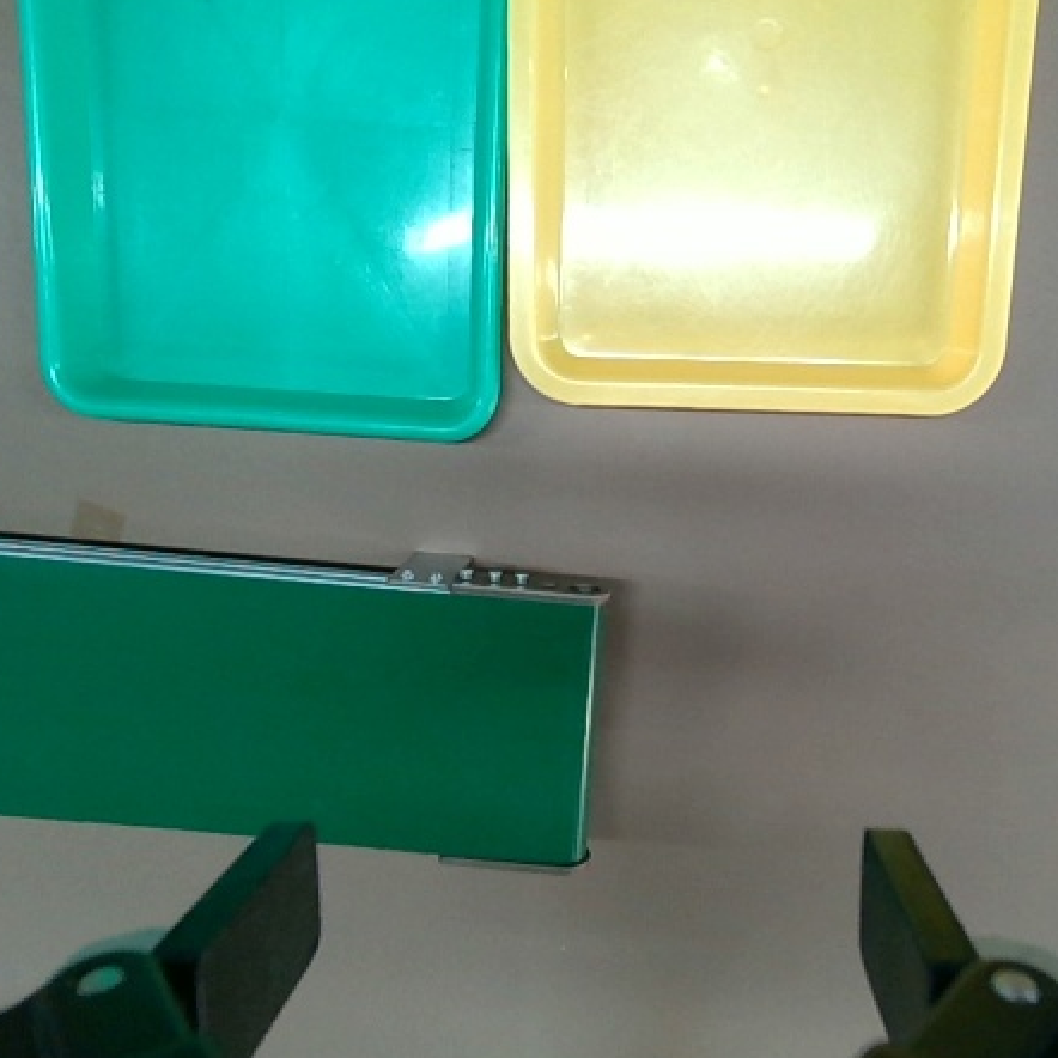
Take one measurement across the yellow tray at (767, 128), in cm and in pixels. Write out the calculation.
Real size: about 26.3 cm
Opposite edges: (513, 174), (1020, 174)
Apparent size = 1020 - 513 = 507 px
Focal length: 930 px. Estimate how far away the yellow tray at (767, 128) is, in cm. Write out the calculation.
Depth = focal length * real size / apparent size = 930 * 26.3 / 507 = 48.2 cm
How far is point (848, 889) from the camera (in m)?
0.582
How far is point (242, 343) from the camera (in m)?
0.524
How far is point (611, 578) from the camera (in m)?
0.546
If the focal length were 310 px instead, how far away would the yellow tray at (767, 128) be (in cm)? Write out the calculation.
Depth = focal length * real size / apparent size = 310 * 26.3 / 507 = 16.1 cm
